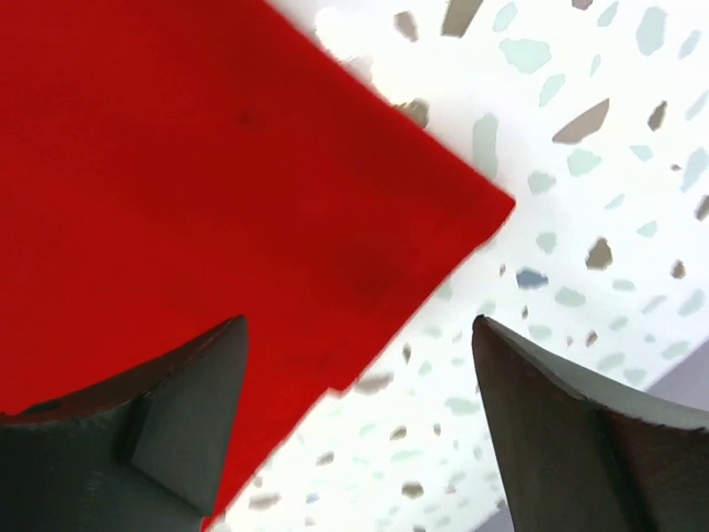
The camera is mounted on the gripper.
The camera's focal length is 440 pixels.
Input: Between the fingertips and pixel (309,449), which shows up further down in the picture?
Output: pixel (309,449)
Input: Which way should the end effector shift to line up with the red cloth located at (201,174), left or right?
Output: left
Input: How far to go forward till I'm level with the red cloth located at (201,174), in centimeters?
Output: 5.8
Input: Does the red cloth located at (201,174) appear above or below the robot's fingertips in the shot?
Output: above
